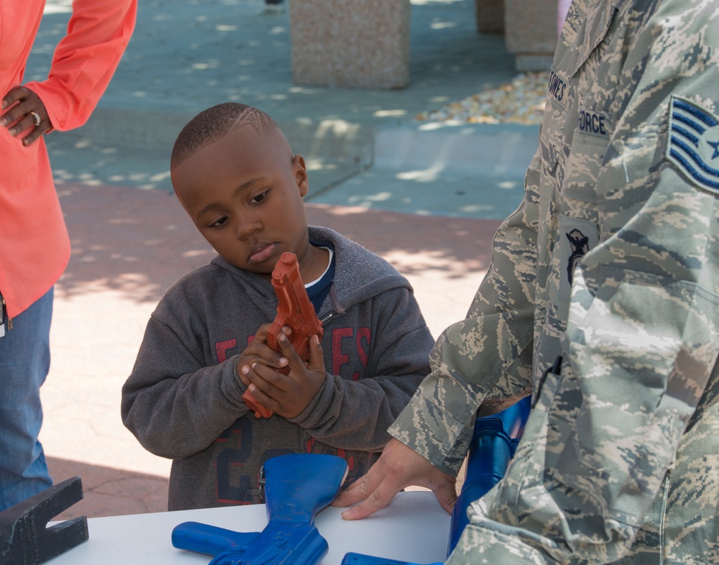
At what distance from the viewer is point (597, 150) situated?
39.5 inches

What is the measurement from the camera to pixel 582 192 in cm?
102

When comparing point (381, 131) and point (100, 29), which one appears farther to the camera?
point (381, 131)

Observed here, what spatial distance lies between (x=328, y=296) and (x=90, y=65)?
1162 millimetres

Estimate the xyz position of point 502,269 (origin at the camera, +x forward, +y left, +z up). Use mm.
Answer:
(1377, -222, 20)

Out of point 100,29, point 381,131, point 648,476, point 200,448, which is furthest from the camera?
point 381,131

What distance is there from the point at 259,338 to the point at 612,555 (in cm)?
79

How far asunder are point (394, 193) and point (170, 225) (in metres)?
1.55

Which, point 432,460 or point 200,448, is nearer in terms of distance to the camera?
point 432,460

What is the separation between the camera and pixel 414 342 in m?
1.76

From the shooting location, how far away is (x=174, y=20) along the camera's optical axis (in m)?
12.5

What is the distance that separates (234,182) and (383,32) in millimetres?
6768

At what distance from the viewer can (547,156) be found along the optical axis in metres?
1.22

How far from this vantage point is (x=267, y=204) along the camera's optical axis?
1.65 meters

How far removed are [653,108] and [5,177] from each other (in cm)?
156

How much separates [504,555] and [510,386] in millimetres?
491

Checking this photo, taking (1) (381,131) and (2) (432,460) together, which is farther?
(1) (381,131)

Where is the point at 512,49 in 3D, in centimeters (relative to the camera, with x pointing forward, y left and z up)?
(853, -147, 225)

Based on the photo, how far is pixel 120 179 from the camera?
6691 millimetres

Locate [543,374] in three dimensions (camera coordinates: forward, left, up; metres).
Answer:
(1.04, -0.22, -0.11)

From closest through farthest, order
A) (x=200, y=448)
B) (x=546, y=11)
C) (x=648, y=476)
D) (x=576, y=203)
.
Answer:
(x=648, y=476) < (x=576, y=203) < (x=200, y=448) < (x=546, y=11)

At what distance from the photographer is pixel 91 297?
15.3ft

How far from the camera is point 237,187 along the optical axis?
162 centimetres
